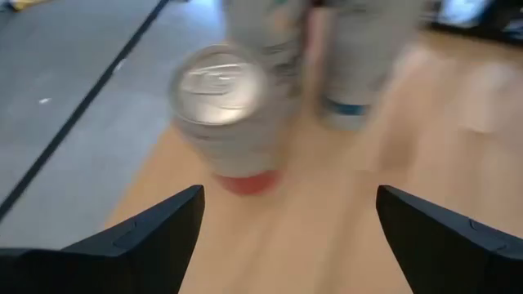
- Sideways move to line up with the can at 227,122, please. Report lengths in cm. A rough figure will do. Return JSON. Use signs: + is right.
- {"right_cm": -3}
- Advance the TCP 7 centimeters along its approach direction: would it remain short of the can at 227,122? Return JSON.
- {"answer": false}
